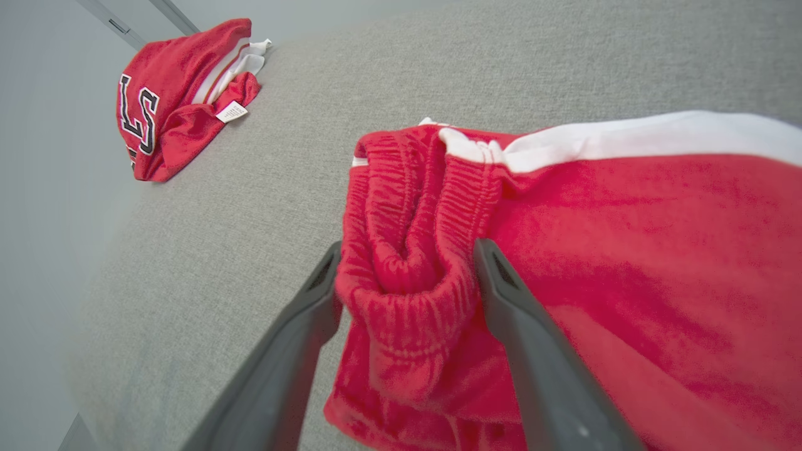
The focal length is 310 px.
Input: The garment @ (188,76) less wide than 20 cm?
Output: yes
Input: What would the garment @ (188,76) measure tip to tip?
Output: It's 20.5 cm long.
